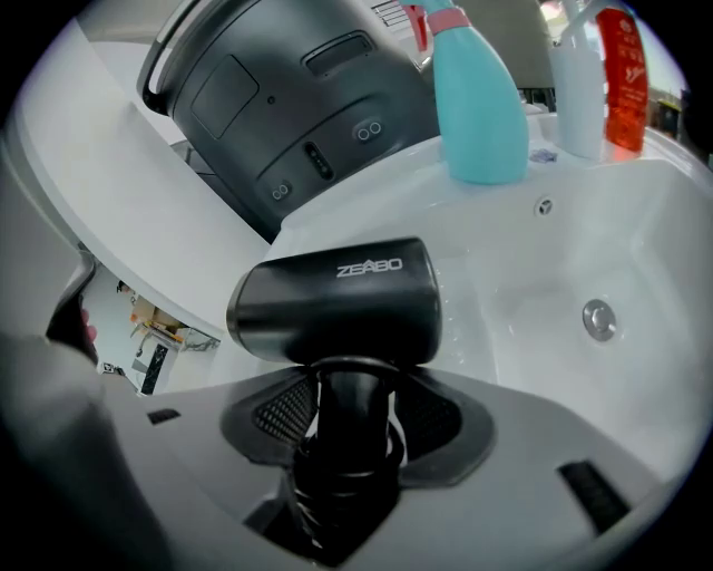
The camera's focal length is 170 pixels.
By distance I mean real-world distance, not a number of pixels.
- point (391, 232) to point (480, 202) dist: 9.0 cm
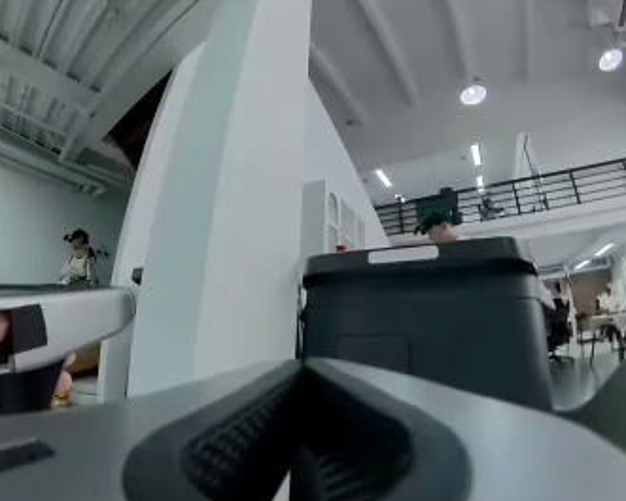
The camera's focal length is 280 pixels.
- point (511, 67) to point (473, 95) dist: 103.3 cm
